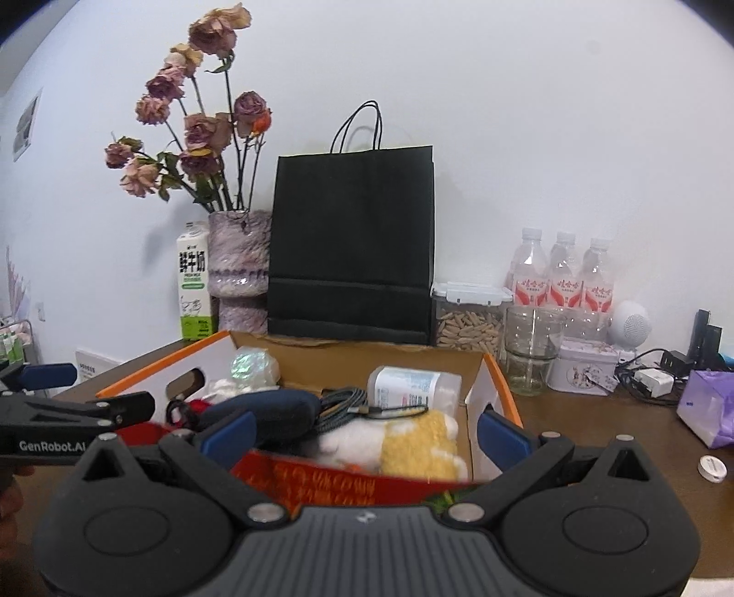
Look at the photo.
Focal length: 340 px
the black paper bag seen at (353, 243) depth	49 centimetres
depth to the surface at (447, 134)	51 centimetres
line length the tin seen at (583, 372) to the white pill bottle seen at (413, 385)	29 centimetres
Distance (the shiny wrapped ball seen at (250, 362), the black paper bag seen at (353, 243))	23 centimetres
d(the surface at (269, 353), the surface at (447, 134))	46 centimetres
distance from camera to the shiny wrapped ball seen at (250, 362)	37 centimetres
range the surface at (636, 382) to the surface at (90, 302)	144 centimetres
